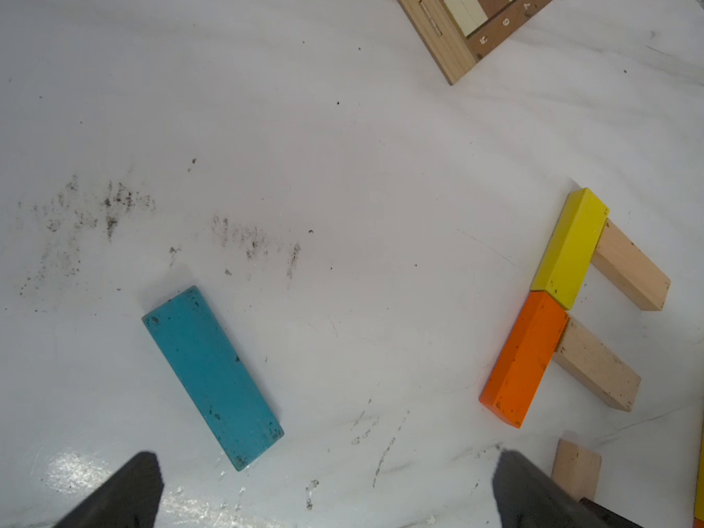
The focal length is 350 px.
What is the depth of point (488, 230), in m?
0.26
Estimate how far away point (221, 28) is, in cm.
20.7
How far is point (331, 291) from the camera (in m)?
0.22
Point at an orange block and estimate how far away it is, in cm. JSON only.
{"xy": [520, 368], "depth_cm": 24.3}
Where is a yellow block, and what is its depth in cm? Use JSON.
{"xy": [561, 272], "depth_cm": 26.1}
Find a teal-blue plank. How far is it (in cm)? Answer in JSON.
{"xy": [186, 331], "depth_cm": 17.8}
